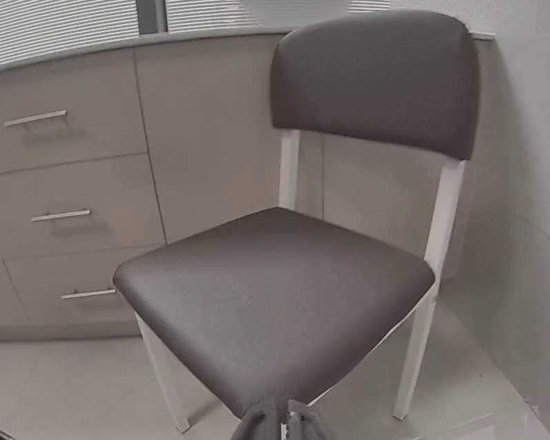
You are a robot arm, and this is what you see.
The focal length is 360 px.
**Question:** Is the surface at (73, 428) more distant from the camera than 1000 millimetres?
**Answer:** no

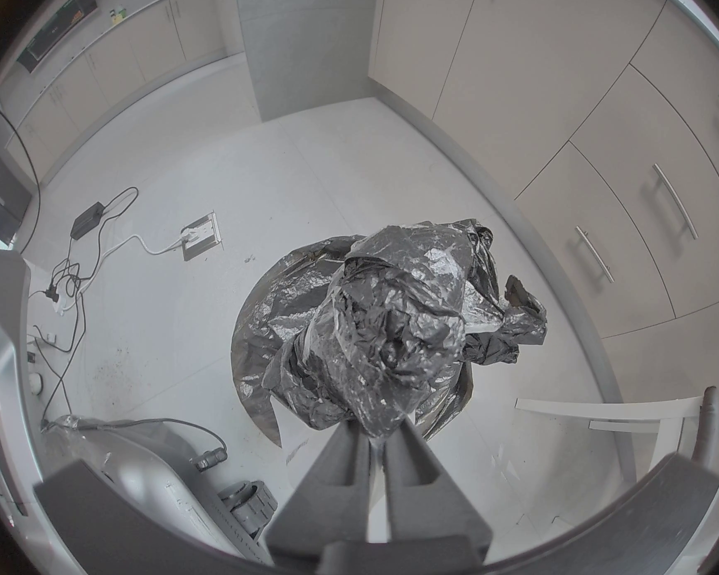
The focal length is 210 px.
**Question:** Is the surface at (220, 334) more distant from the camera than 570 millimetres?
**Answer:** no

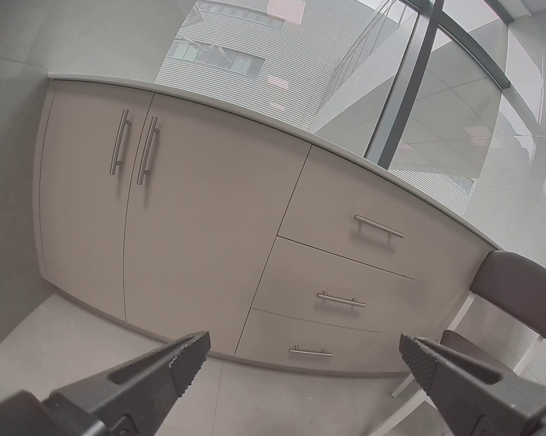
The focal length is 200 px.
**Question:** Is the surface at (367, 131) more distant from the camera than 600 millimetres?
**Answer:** yes

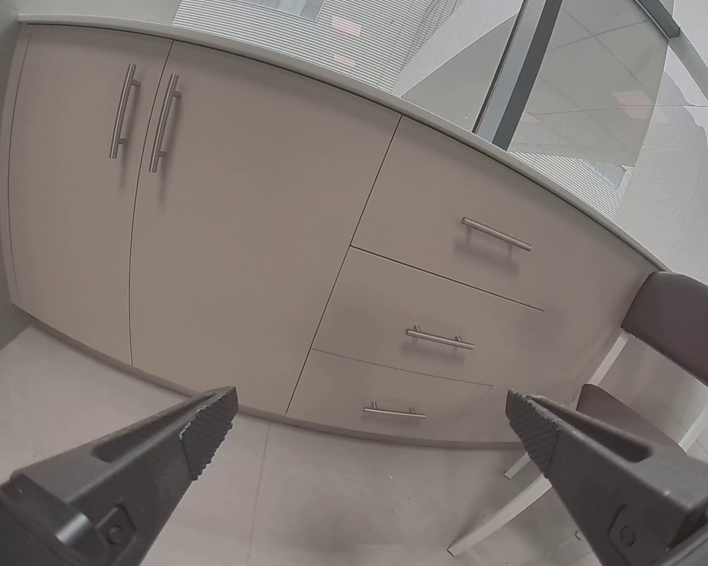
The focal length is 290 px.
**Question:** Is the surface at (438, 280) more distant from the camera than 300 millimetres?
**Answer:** yes

